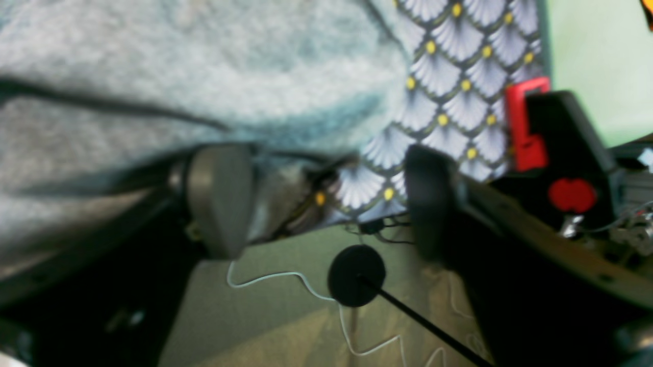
Along the camera's viewing axis, point [264, 274] is 837 millimetres out.
Comparing how far point [287, 280] and point [590, 207] are from the camera, the nearer is point [590, 207].
Between point [604, 41] and point [574, 116], the nearer to the camera turns out to be point [574, 116].
Looking through the camera, the red-and-black fixture at [566, 152] is about 160 millimetres away.
The distance separating the red-and-black fixture at [566, 152] and point [574, 116] is roughly 20 millimetres.
From the lens, point [252, 270] is about 823 millimetres away.
Seen from the camera, point [458, 152] lies at a depth of 159 millimetres.
